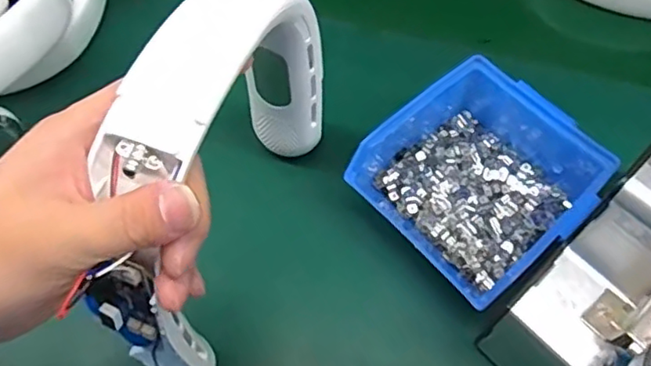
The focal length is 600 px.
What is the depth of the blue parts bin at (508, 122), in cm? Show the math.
Edges: (421, 92), (567, 237)
Physical size ~ 14.1 cm
Size in pixels = sqrt((567 - 421)**2 + (237 - 92)**2) = 206 px
Distance from the camera = focal length * physical size / size in pixels = 600 * 14.1 / 206 = 41.1 cm
